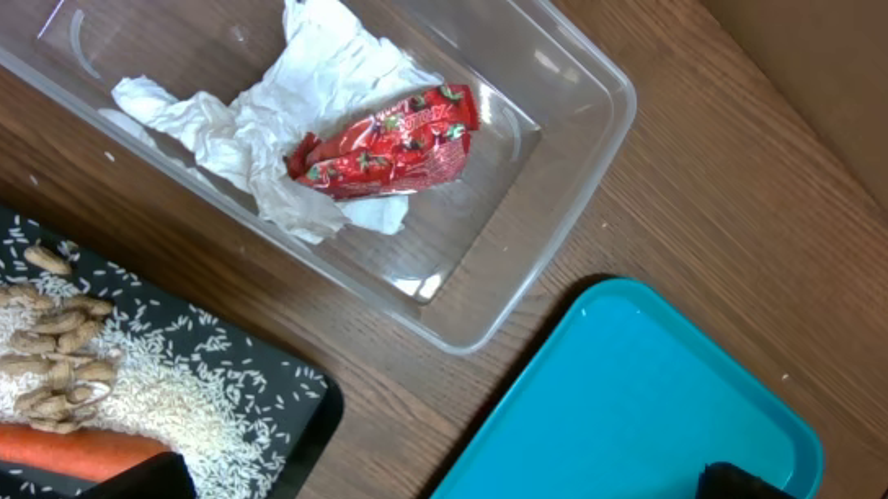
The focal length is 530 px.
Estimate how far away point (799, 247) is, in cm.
45.8
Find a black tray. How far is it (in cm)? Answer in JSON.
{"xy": [307, 418], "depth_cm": 36.8}
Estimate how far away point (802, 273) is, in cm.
46.3
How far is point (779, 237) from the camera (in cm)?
45.2
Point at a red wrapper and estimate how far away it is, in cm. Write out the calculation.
Position in the image: (399, 154)
Edge pixels: (294, 179), (477, 124)
Apparent span = sqrt((477 - 294)**2 + (179 - 124)**2) = 191 px
Actual span ~ 11.5 cm
Depth = focal length * actual span / apparent span = 530 * 11.5 / 191 = 31.9 cm
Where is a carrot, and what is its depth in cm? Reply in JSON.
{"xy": [90, 455], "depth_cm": 32.0}
